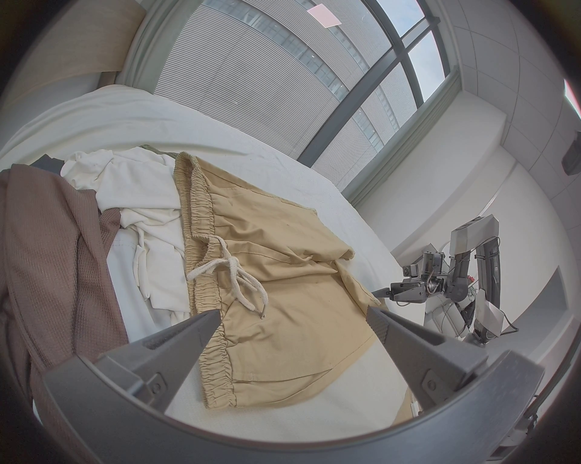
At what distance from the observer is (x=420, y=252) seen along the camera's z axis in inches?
71.68

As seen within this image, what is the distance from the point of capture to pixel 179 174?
0.627ft

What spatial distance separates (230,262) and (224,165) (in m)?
0.360

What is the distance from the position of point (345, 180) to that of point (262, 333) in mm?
1934

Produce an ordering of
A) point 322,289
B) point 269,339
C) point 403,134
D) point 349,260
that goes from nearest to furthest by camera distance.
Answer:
point 269,339, point 322,289, point 349,260, point 403,134

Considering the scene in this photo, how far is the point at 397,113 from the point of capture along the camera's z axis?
4.170ft

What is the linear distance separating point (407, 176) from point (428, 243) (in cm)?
97.4

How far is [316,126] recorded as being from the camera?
4.121 feet

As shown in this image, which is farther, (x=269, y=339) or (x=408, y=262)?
(x=408, y=262)

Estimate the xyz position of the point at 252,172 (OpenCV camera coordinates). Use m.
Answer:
(-0.127, -0.202, 0.499)

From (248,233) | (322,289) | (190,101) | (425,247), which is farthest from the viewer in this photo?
(425,247)

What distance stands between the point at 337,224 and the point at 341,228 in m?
0.022

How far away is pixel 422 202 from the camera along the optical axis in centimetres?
152.8

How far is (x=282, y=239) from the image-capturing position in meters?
0.303

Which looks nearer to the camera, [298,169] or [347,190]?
[298,169]

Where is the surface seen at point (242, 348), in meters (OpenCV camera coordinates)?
(-0.051, 0.126, 0.141)

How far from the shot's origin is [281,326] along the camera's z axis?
0.653 ft

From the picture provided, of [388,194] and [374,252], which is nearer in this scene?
[374,252]

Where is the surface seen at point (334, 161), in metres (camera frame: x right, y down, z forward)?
(0.472, -0.748, 1.542)

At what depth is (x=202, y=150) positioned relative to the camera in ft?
1.289

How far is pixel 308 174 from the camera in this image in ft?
3.676

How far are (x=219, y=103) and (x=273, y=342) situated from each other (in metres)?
1.290

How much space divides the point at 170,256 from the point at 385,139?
2177mm
